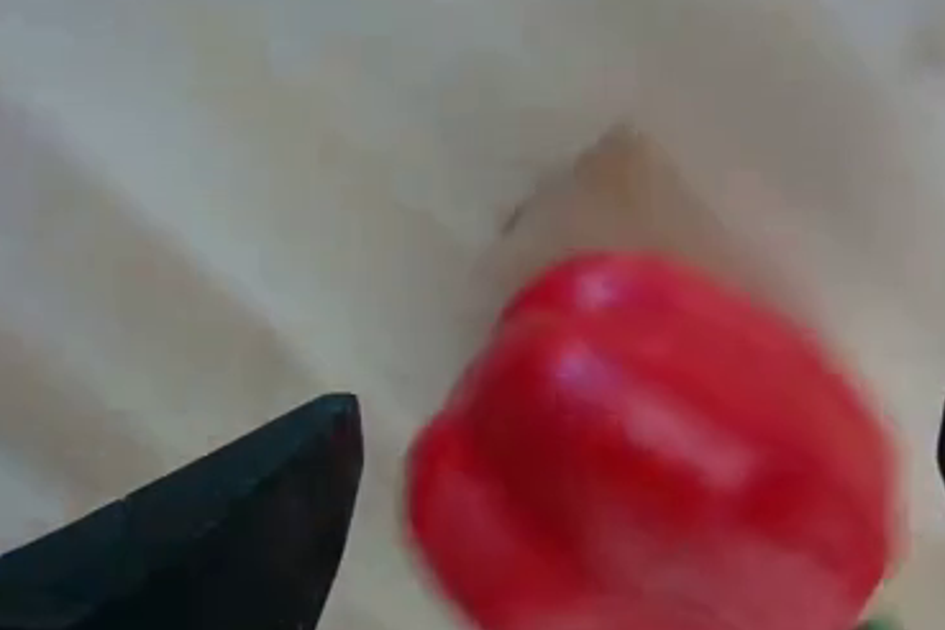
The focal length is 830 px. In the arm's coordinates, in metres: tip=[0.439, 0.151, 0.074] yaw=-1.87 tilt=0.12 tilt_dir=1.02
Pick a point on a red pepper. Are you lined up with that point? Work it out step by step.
Red pepper: at (651, 459)
Going straight down, the gripper lands at: (681, 293)
Error right in the image: about -0.004 m
Error up in the image: about -0.017 m
Image right, in the arm's axes = (cos(yaw), sin(yaw)) = (cos(-1.87), sin(-1.87)) = (-0.295, -0.956)
Image up, in the arm's axes = (-sin(yaw), cos(yaw)) = (0.956, -0.295)
Move = error right * image right + error up * image up = -0.004 * (-0.295, -0.956) + (-0.017) * (0.956, -0.295) = (-0.015, 0.009) m
New position = tip + move = (0.439, 0.151) + (-0.015, 0.009) = (0.424, 0.160) m
Distance to move = sqrt((-0.015)^2 + 0.009^2) = 0.017 m
Lined up (within 0.02 m)? 0.017 < 0.02, so yes
